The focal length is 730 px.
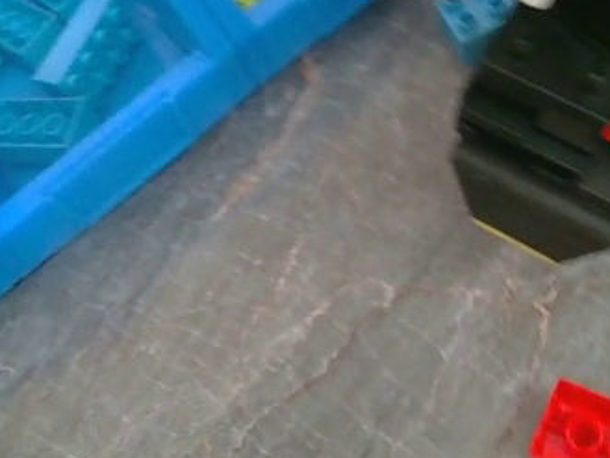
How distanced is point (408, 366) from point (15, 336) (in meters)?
0.21

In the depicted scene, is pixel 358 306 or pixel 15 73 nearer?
pixel 358 306

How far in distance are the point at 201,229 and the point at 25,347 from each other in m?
0.11

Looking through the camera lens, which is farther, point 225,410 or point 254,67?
point 254,67

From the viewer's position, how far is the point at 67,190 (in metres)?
0.35

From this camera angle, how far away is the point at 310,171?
1.221 ft

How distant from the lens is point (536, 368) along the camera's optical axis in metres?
0.29

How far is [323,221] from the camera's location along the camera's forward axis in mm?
357

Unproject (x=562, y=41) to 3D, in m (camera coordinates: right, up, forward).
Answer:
(0.075, 0.054, 0.209)

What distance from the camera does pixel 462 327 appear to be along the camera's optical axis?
0.31 meters

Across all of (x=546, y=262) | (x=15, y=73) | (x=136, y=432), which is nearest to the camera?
(x=546, y=262)

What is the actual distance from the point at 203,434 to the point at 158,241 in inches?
4.17

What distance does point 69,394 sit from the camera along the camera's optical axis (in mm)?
358

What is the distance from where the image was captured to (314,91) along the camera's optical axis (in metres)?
0.40

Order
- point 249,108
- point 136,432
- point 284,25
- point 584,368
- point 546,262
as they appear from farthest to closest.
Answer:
point 249,108 → point 284,25 → point 136,432 → point 546,262 → point 584,368

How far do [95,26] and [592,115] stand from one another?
1.001 feet

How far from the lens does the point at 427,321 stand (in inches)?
12.53

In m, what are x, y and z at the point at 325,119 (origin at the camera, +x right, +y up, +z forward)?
(0.011, 0.057, 0.384)

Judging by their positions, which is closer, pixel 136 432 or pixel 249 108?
pixel 136 432

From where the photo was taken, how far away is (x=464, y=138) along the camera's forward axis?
233 mm

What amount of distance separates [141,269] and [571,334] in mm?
212

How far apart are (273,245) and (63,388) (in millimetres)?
124

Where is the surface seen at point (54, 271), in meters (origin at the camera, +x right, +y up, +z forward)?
(-0.133, -0.023, 0.394)
